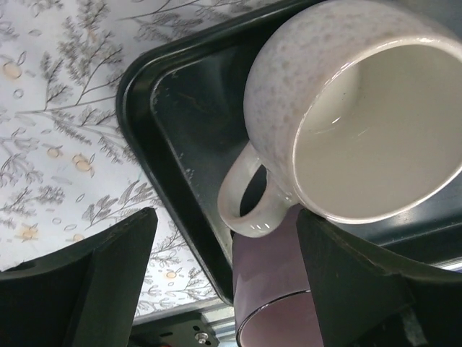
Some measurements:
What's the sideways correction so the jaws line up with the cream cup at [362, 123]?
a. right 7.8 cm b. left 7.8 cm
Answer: a
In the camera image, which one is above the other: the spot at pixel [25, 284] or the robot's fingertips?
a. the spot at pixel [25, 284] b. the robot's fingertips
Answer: b
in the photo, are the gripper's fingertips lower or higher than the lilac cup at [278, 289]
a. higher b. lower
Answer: a
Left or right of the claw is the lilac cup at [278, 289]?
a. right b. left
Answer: a
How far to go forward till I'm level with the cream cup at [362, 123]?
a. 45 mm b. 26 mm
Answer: a
